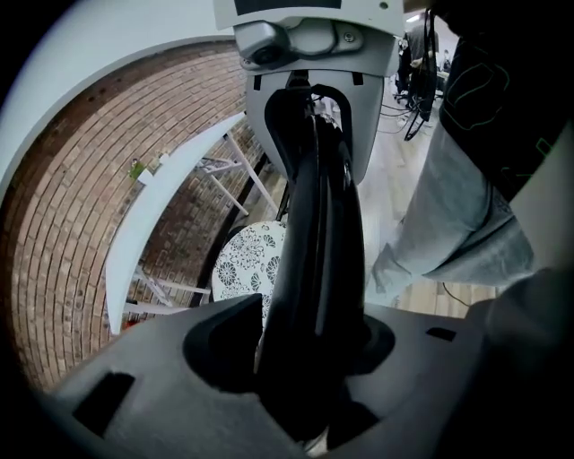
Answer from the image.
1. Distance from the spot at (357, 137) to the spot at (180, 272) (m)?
Best guess: 1.164 metres.
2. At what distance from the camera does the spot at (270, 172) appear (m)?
It's 1.459 metres away.
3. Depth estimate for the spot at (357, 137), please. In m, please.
The camera is 0.087 metres from the spot at (357, 137).
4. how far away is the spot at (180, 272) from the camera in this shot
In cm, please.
That's 80.6 centimetres.
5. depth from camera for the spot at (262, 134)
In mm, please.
Around 114 millimetres.
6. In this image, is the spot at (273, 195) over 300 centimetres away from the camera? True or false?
False.
